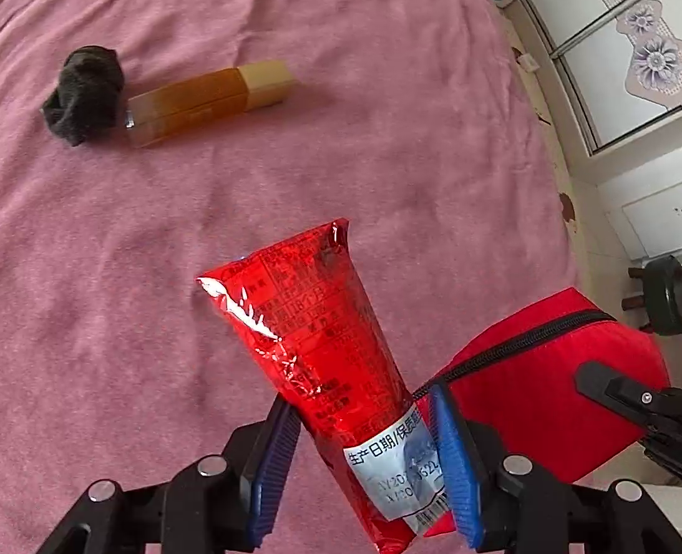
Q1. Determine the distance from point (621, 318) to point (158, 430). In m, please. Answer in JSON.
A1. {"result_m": 1.649}

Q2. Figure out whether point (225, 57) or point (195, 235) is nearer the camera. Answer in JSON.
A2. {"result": "point (195, 235)"}

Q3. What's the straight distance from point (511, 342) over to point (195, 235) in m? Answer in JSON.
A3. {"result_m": 0.196}

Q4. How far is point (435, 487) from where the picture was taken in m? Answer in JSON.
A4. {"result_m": 0.101}

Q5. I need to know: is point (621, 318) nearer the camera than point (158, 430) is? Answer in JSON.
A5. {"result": false}

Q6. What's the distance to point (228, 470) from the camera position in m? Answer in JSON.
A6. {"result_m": 0.075}

